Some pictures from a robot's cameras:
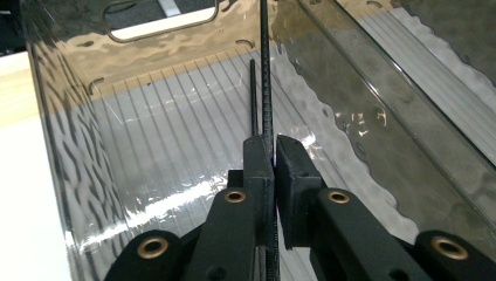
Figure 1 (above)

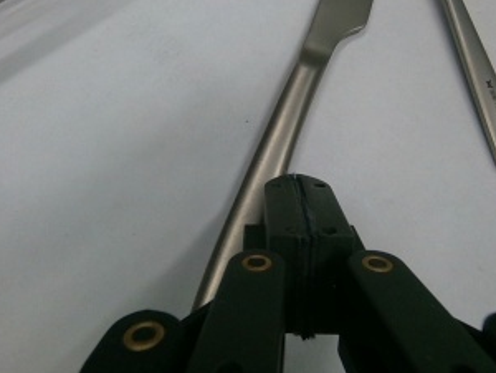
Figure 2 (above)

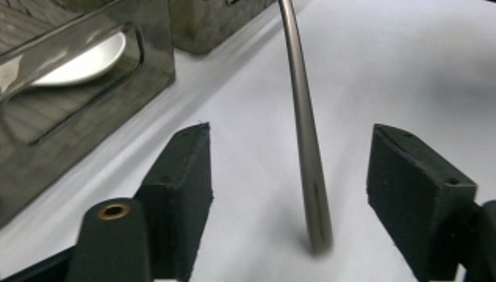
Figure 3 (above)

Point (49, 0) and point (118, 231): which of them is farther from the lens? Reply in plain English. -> Of point (49, 0) and point (118, 231), the one farther from the camera is point (49, 0).
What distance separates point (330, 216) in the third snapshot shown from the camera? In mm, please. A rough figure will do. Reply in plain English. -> In camera coordinates, point (330, 216) in the third snapshot shown has a depth of 185mm.
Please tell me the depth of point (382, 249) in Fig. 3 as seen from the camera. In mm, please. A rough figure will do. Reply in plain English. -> Point (382, 249) in Fig. 3 lies at roughly 174mm from the camera.
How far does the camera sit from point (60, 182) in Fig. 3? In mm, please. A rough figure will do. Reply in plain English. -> The distance from the camera to point (60, 182) in Fig. 3 is 188mm.
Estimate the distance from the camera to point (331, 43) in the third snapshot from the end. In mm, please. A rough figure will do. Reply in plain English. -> Point (331, 43) in the third snapshot from the end sits 154mm from the camera.
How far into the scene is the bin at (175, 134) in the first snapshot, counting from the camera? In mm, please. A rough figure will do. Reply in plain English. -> The distance from the camera to the bin at (175, 134) in the first snapshot is 194mm.
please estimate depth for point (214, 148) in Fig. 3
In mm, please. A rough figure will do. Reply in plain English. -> The depth at point (214, 148) in Fig. 3 is 212mm.
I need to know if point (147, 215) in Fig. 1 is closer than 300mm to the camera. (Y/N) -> Y
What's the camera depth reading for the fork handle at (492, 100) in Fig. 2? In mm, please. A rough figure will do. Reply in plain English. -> The distance from the camera to the fork handle at (492, 100) in Fig. 2 is 132mm.
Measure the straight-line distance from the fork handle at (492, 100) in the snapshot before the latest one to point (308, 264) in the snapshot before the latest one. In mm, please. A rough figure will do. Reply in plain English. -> Measured point to point, the fork handle at (492, 100) in the snapshot before the latest one and point (308, 264) in the snapshot before the latest one are 110mm apart.
